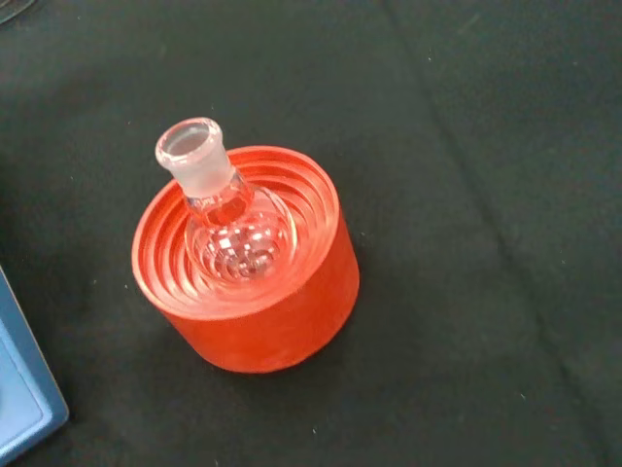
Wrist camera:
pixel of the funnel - funnel not found
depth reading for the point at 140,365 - 28.6 cm
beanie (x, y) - not visible
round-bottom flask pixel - 225,219
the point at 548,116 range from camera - 31.9 cm
